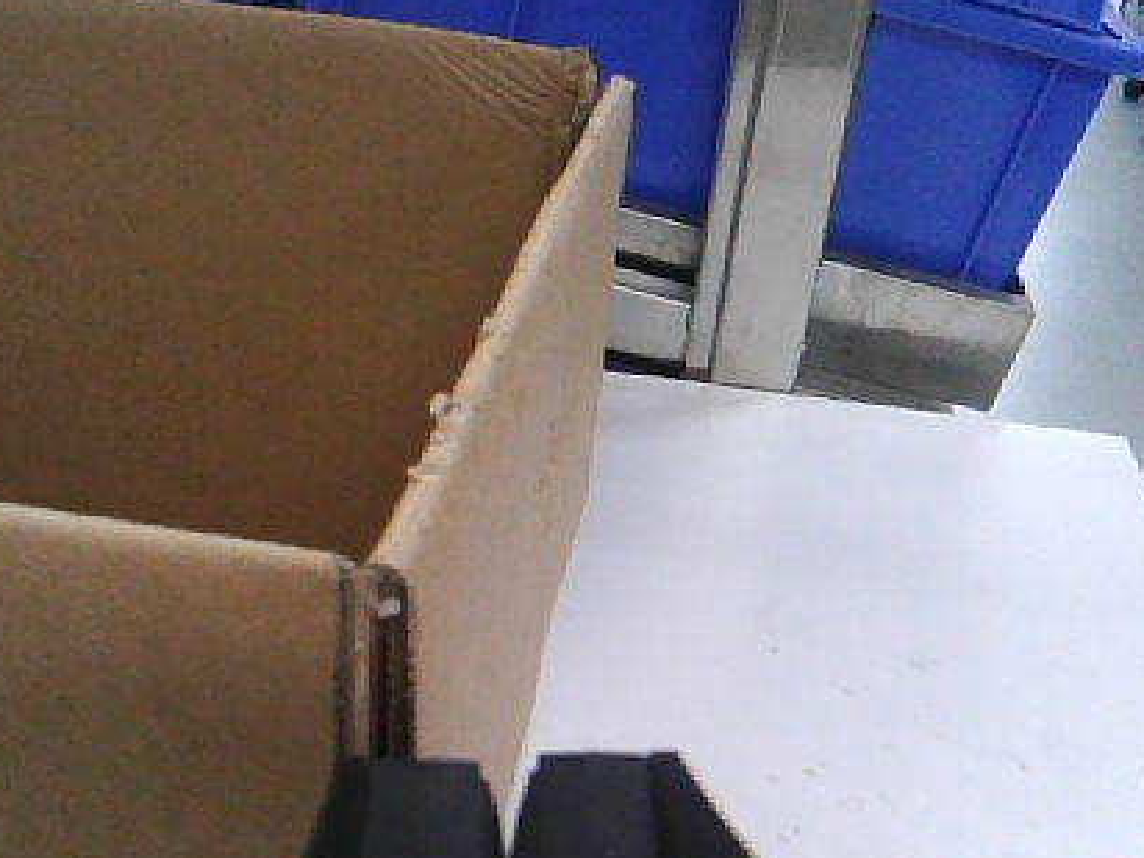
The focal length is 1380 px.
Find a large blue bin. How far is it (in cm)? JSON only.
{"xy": [976, 98], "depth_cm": 74.1}
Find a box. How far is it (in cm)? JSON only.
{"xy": [98, 409], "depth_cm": 47.0}
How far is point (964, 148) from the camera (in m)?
0.757
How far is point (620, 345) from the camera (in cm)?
77.0
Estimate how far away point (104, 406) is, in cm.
46.9
